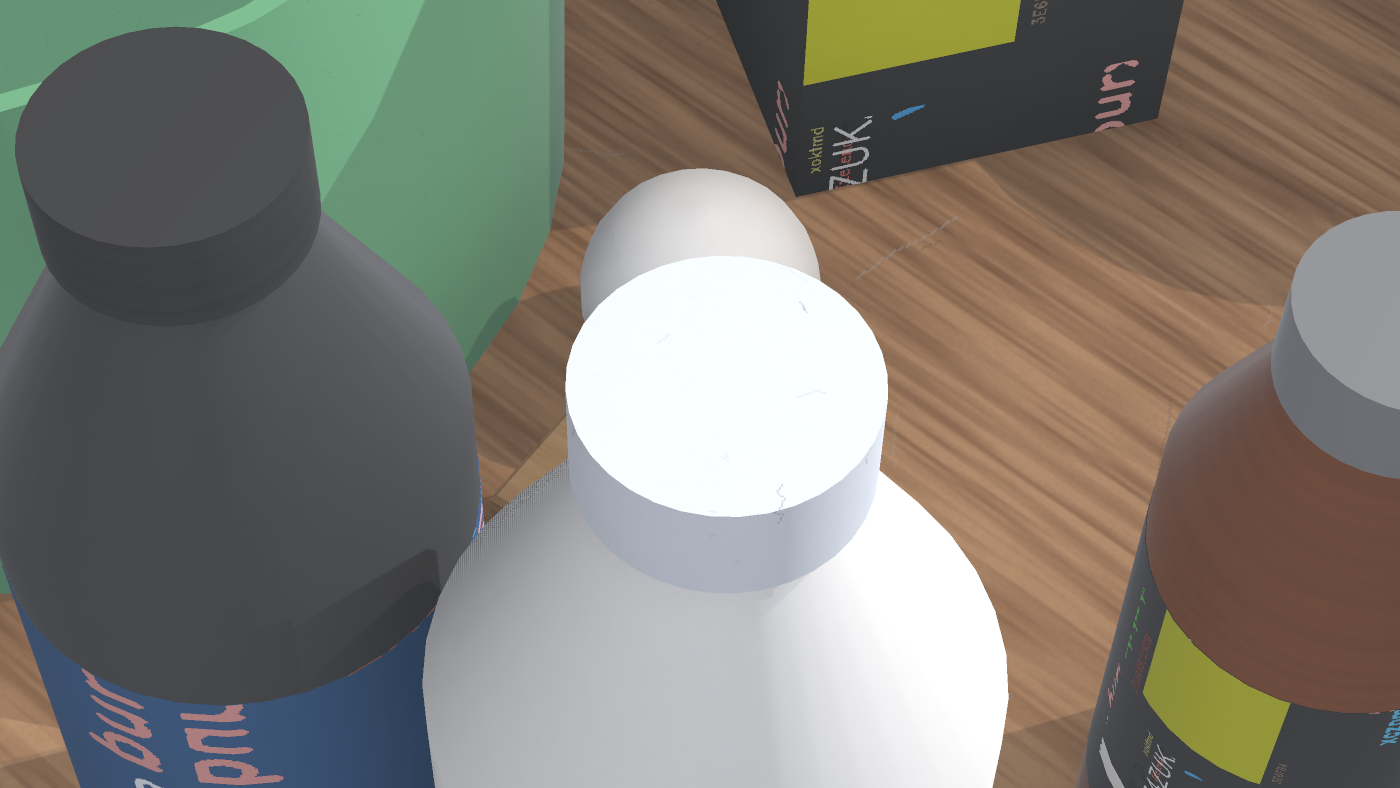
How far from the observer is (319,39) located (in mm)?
376

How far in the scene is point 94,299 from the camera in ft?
0.94

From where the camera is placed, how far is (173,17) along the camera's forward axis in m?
0.52

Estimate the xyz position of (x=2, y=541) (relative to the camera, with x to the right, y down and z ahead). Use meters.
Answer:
(-0.079, 0.017, 0.315)

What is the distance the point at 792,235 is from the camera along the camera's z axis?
1.473 ft

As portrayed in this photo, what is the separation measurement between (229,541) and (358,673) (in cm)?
3.0

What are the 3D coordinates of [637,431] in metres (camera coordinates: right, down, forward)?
(-0.006, 0.003, 0.254)

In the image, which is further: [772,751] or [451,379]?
[451,379]

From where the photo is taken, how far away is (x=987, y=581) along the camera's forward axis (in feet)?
1.48

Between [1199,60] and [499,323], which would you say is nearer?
[499,323]

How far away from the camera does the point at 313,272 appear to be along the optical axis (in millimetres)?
300

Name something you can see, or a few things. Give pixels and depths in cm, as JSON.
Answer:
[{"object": "bottle", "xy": [221, 437], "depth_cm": 29.8}]

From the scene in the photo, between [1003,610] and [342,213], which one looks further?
[1003,610]

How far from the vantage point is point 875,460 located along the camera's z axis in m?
0.26

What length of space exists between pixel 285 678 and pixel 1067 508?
0.18 meters

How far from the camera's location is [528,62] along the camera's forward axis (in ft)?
1.45

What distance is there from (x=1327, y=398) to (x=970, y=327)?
6.42 inches

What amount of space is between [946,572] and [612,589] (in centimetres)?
4.2
